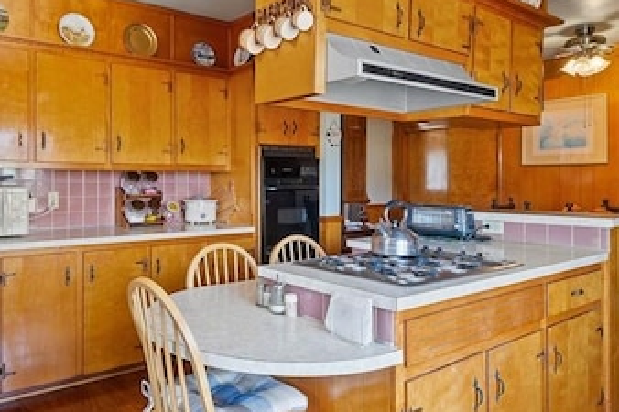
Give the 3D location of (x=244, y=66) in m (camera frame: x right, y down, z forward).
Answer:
(-0.52, -1.09, 3.83)

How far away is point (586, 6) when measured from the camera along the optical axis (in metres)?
4.03

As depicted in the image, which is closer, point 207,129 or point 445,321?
point 445,321

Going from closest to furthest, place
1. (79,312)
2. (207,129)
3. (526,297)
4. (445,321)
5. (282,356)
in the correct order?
(282,356) < (445,321) < (526,297) < (79,312) < (207,129)

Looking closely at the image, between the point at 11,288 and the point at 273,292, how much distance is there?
1.73 metres

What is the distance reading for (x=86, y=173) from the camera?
11.5 ft

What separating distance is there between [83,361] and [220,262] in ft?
3.75

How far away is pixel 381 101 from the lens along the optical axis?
2687 mm

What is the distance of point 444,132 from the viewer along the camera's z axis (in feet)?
21.0

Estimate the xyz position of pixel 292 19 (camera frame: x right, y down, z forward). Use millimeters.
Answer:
(-78, -734, 1954)

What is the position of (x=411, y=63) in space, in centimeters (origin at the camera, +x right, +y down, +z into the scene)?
(41, -61, 220)

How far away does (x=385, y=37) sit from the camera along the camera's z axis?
2204mm

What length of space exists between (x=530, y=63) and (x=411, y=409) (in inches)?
92.3

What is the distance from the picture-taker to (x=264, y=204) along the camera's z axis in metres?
3.87

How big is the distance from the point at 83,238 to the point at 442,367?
2.14 meters

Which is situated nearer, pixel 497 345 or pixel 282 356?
pixel 282 356

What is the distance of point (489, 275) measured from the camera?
6.44 feet

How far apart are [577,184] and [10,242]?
5.13 metres

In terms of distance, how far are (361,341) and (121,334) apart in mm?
2072

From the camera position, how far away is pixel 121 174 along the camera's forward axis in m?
3.68

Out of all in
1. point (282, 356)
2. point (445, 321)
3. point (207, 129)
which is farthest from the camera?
point (207, 129)

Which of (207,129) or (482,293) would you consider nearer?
(482,293)

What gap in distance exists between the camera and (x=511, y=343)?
2115 mm
